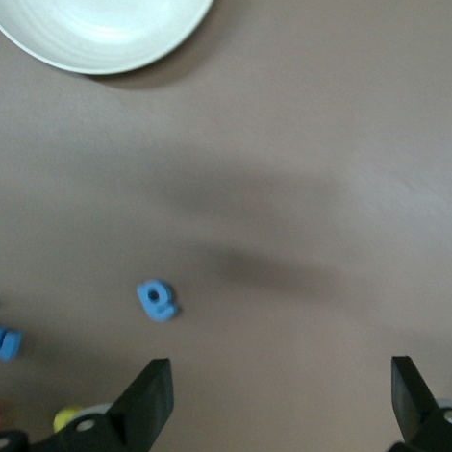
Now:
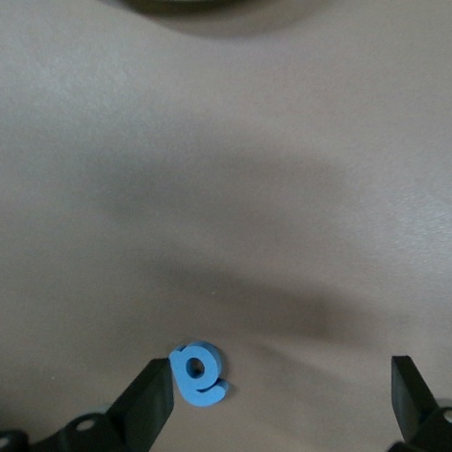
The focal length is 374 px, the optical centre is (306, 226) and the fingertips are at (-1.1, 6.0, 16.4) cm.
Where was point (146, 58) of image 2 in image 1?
[101, 107]
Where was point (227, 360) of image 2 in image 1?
[174, 291]
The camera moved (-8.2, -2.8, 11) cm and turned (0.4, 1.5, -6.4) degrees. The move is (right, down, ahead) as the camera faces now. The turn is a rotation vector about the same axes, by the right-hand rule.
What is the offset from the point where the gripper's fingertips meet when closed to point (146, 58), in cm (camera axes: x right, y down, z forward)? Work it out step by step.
In image 1: (101, 107)
Lens distortion: small
With the camera's turn undone = (101, 107) rotated by (-0.4, -1.5, 6.4) degrees = (103, 85)
Shift in x = 103 - 146 = -43 px
Pixels from centre = 103 - 306 = -203 px
Depth = (focal length * move right - pixels from centre * move ahead) / shift = (374 * (-8.2) - (-203) * 11) / (-43) = (-3066.8 - (-2233)) / (-43) = -833.8 / (-43) = 19.4 cm
Right of the camera ~ -8.5 cm
Down from the camera ~ -8.9 cm
Offset = (right, down, depth) - fingertips = (-8.5, -8.9, 19.4) - (-1.1, 6.0, 16.4) = (-7.4, -14.9, 3.0) cm
Between the fingers? no
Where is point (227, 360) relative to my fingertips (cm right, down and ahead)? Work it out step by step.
In image 1: (174, 291)
Lens distortion: small
With the camera's turn undone = (174, 291) rotated by (-0.4, -1.5, 6.4) degrees = (156, 279)
Shift in y = 279 - 360 = -81 px
Pixels from centre = 279 - 226 = 53 px
Depth = (focal length * move down - pixels from centre * move ahead) / shift = (374 * (-2.8) - 53 * 11) / (-81) = (-1047.2 - 583) / (-81) = -1630.2 / (-81) = 20.1 cm
Right of the camera = (x - centre x) * depth / focal length = (227 - 306) * 20.1 / 374 = -4.2 cm
Down from the camera = (y - centre y) * depth / focal length = (360 - 226) * 20.1 / 374 = 7.2 cm
Offset = (right, down, depth) - fingertips = (-4.2, 7.2, 20.1) - (-1.1, 6.0, 16.4) = (-3.1, 1.2, 3.7) cm
Between the fingers? no
